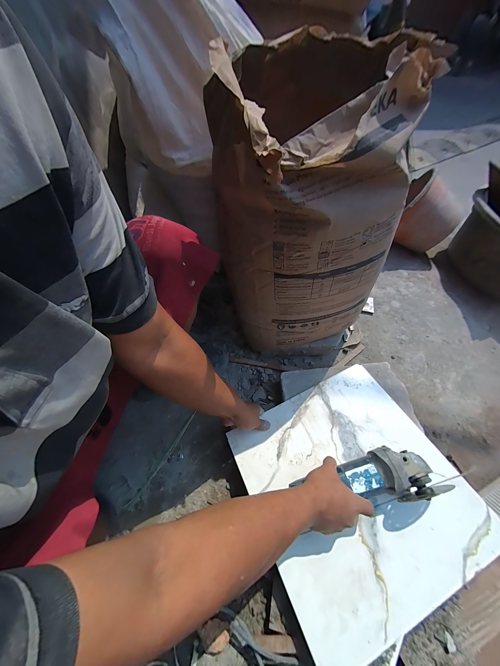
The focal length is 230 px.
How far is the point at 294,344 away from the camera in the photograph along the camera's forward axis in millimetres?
632

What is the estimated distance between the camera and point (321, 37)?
0.275 meters

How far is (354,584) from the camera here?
38.5cm

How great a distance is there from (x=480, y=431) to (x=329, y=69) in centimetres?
82.0

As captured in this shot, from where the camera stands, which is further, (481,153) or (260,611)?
(481,153)

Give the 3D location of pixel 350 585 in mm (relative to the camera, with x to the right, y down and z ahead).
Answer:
(169, 427, 385)

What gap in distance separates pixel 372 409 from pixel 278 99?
62.6cm

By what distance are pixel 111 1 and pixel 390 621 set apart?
972mm

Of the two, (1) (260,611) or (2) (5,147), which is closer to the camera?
(2) (5,147)

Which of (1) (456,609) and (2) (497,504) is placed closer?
(1) (456,609)

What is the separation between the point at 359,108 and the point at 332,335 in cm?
48.7

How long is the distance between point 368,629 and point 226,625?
0.244 meters

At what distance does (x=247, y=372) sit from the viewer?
69.7 cm

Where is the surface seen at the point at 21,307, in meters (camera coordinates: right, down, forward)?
(-0.150, -0.017, 0.149)

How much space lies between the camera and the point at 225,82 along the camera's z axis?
9.09 inches

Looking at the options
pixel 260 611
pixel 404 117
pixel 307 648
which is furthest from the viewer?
pixel 260 611

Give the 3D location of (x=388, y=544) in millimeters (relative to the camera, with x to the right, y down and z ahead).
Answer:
(250, 382, 411)

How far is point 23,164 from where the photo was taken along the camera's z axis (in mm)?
135

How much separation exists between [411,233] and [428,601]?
0.981 m

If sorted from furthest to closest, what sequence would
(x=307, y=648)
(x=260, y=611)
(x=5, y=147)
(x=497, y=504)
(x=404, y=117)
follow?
1. (x=497, y=504)
2. (x=260, y=611)
3. (x=307, y=648)
4. (x=404, y=117)
5. (x=5, y=147)

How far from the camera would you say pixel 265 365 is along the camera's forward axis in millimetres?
700

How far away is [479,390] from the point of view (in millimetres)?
650

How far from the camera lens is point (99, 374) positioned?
0.769 feet
